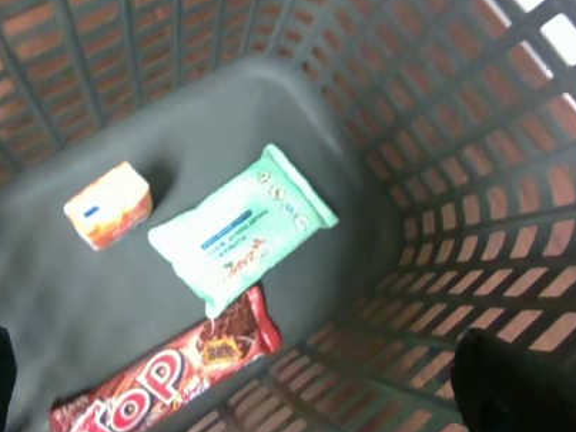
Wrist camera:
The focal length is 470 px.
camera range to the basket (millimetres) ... 309
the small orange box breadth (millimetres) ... 56
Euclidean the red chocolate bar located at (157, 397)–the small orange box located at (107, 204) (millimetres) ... 142
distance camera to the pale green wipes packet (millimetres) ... 361
